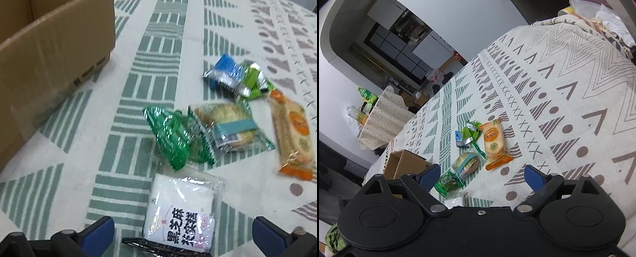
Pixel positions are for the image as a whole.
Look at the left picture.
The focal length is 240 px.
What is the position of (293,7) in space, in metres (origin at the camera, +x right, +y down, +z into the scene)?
(0.326, -0.324, 0.472)

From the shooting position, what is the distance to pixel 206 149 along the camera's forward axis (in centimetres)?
20.1

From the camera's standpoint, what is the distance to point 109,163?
0.193 meters

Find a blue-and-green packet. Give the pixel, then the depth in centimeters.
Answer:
(236,75), 23.7 centimeters

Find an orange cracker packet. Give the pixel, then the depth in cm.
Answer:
[293,134], 20.9 cm

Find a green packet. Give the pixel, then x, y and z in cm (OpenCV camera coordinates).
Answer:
(174, 135), at (1.2, 0.5, 17.2)

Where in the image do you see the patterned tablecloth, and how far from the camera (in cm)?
[155,47], 29.1 cm

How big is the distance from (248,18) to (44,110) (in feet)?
1.229

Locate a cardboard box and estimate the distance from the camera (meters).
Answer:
(12, 78), 0.139 meters

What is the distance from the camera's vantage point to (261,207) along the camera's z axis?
0.186m

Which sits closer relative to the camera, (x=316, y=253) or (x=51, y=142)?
(x=316, y=253)

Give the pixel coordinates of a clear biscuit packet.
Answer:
[228, 131]

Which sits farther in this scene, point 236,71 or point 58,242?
point 236,71

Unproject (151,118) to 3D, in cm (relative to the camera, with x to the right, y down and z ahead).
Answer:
(-0.5, -0.7, 17.8)

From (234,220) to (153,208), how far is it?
73 millimetres

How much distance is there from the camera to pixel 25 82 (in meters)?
0.152

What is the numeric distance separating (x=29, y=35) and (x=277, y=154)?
0.242 meters

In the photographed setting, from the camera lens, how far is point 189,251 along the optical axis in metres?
0.143

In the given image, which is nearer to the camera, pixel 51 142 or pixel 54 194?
pixel 54 194

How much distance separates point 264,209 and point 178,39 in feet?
0.787

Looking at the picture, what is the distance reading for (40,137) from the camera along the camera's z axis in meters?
0.196

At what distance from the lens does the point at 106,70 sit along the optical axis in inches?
9.94

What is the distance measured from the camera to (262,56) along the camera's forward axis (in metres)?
0.318
